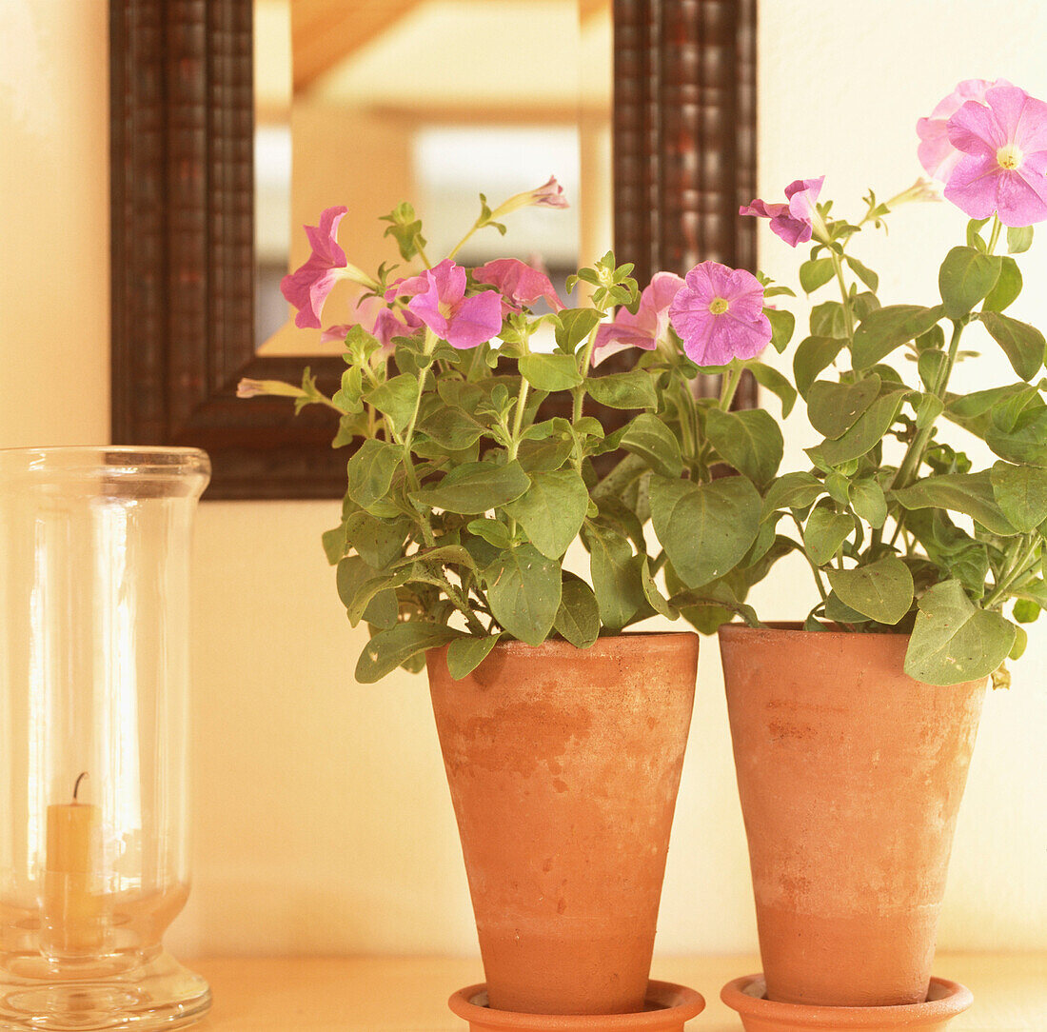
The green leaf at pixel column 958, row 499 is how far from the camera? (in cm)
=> 81.2 centimetres
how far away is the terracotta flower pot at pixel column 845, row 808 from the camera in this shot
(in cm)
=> 82.9 centimetres
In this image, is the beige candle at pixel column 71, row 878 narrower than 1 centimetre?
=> no
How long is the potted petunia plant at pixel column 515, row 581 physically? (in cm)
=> 39.1 centimetres
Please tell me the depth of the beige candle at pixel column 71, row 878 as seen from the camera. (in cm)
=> 91.1 centimetres
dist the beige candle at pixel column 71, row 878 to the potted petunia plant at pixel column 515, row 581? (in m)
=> 0.300 metres
